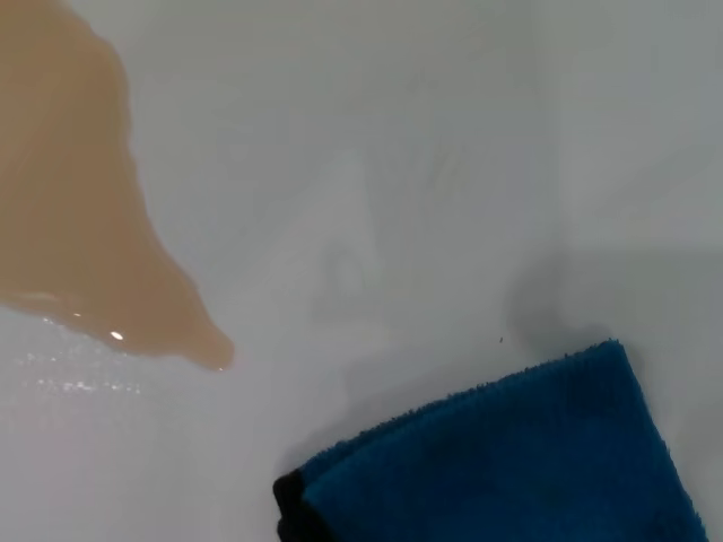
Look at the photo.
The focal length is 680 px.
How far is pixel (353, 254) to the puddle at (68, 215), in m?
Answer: about 0.094 meters
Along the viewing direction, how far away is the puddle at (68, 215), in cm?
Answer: about 22.5 centimeters
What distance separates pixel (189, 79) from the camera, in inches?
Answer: about 8.8 inches
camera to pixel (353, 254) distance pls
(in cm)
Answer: about 22.8 centimeters
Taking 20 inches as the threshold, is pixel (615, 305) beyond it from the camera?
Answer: no
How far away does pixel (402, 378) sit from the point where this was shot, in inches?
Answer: about 8.9 inches
